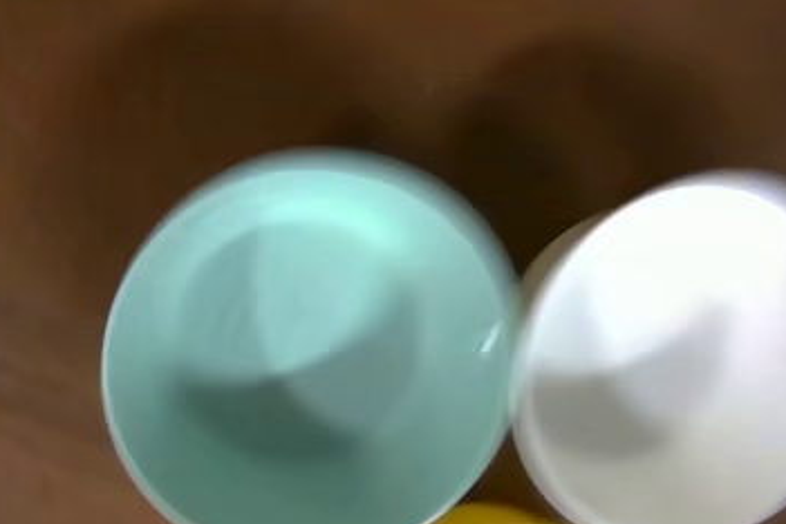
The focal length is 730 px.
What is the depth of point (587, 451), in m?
0.284
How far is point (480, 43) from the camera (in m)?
0.251
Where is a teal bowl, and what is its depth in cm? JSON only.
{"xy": [307, 359], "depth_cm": 26.0}
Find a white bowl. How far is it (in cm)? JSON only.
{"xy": [699, 350], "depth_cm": 28.0}
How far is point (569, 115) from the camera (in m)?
0.260
